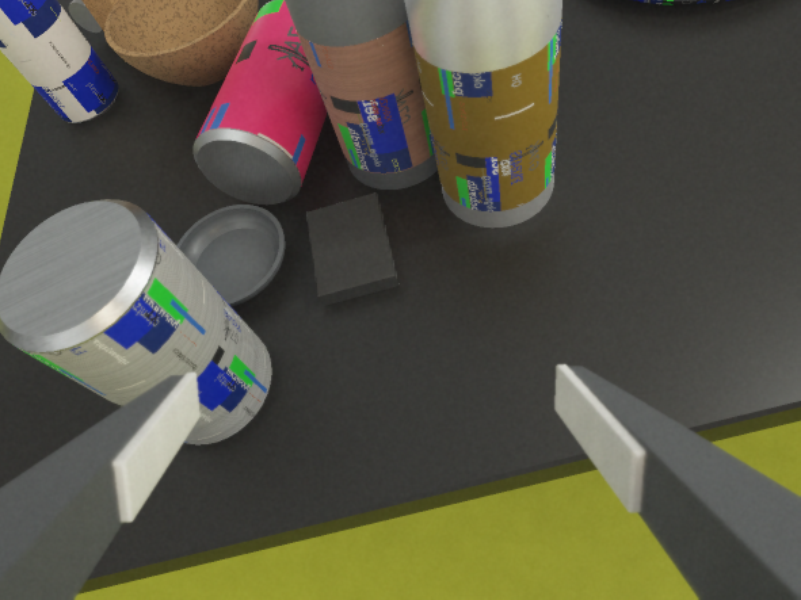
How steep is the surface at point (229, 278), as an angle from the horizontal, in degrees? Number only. 0
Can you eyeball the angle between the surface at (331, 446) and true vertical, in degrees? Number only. 90
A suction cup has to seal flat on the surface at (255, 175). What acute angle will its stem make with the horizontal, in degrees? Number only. 0
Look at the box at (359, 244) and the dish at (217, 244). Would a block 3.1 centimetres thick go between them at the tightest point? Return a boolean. False
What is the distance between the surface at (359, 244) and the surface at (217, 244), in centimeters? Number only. 9.5
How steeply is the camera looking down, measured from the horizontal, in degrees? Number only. 59
